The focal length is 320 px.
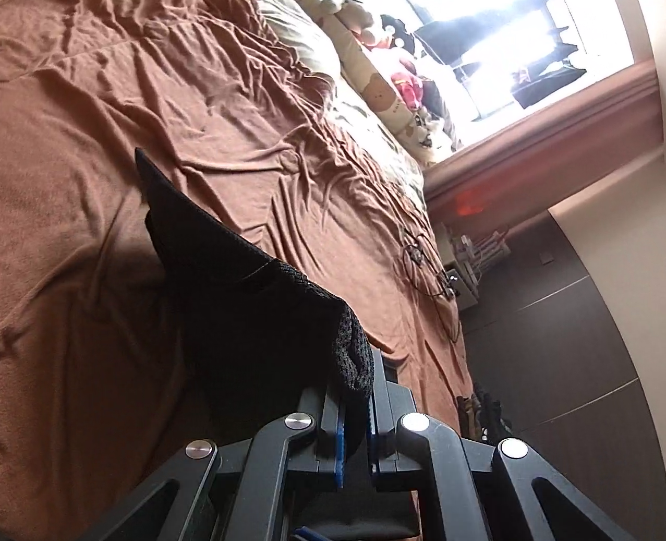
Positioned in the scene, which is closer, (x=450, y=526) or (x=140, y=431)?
(x=450, y=526)

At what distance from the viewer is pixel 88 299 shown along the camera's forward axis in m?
0.195

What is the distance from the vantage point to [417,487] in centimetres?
6.5

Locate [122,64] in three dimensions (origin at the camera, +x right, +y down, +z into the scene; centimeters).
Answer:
(-30.4, -29.1, 31.0)

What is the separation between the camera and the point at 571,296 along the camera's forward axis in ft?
4.841

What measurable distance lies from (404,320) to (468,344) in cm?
127.3

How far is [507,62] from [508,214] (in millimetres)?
1033

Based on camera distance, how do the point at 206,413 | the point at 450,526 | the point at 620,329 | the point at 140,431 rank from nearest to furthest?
the point at 450,526, the point at 140,431, the point at 206,413, the point at 620,329

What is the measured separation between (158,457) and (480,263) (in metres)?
1.893

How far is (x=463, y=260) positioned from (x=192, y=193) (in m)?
1.582

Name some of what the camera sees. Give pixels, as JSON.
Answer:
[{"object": "garment", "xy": [245, 308]}, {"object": "brown bedspread", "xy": [89, 120]}, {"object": "cable", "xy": [429, 267]}]

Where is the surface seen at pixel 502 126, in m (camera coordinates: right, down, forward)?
(0.920, -0.798, 1.452)

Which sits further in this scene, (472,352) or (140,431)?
(472,352)

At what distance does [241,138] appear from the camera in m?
0.496

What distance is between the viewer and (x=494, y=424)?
2.074ft

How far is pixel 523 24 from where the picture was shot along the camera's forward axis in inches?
50.65

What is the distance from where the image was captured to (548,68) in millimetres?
1396

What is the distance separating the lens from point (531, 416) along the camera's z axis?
1306mm
